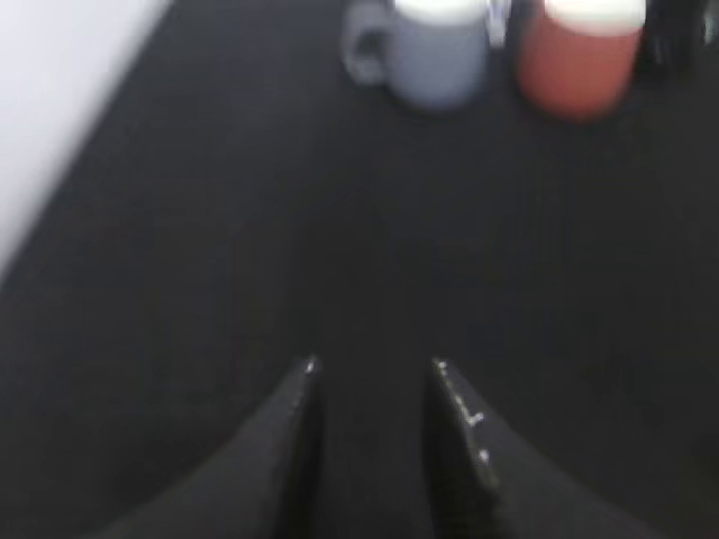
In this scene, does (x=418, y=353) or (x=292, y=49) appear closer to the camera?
(x=418, y=353)

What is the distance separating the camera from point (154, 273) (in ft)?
1.178

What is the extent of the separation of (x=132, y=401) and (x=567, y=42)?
38.5cm

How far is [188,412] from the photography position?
0.977 feet

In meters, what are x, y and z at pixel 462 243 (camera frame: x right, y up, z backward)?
(0.070, 0.005, -0.375)

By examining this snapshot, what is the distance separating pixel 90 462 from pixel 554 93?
1.327 ft

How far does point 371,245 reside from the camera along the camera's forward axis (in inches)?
14.73

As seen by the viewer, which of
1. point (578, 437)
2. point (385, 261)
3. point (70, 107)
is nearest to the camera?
point (578, 437)

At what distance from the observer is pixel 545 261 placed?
36.5 cm

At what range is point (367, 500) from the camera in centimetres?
26.8

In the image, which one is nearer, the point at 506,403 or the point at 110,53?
the point at 506,403

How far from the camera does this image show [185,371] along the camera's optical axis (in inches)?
12.34

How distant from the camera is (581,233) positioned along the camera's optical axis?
0.381m

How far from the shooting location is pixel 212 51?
0.532m

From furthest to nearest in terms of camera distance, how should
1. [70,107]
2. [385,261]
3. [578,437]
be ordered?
[70,107] > [385,261] > [578,437]

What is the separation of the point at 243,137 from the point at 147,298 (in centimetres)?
16.3

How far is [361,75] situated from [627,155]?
23.4 cm

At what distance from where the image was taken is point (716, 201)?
40.0 cm

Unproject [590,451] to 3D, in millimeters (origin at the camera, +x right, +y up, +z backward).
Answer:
(117, -102, -284)

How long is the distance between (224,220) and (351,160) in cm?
11.0

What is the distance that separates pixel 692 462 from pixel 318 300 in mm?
217

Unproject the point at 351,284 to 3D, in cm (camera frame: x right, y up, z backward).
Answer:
(-0.5, -2.1, -35.3)

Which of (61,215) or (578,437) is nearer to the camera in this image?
(578,437)
